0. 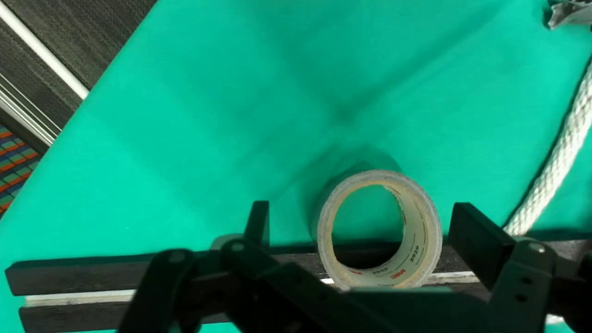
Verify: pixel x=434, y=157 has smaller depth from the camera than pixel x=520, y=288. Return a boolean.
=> false
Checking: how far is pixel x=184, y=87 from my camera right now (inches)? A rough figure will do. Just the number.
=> 10
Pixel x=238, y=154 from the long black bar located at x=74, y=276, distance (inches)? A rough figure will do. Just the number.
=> 7
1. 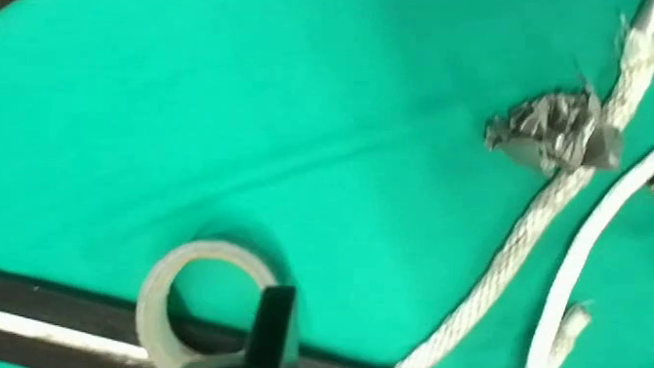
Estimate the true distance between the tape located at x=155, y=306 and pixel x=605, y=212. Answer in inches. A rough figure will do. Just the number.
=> 12
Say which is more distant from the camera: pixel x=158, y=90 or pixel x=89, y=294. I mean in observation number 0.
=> pixel x=89, y=294
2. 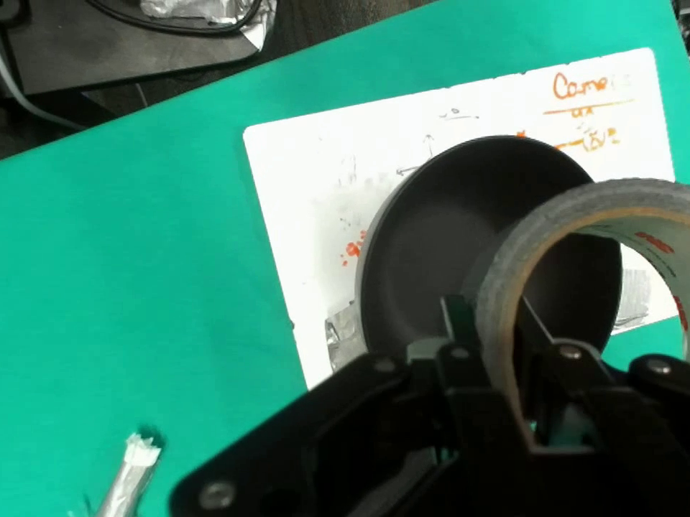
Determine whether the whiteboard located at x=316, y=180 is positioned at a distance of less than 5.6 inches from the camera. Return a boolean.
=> false
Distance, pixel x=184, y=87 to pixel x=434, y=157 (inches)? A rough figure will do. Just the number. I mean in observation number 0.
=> 9
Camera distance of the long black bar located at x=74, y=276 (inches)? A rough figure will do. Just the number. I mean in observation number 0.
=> 12
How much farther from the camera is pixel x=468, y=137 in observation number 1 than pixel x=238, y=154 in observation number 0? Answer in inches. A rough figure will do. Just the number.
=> 8
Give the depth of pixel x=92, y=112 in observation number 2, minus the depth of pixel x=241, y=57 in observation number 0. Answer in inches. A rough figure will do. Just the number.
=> 6
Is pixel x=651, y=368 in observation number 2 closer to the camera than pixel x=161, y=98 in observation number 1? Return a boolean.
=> true
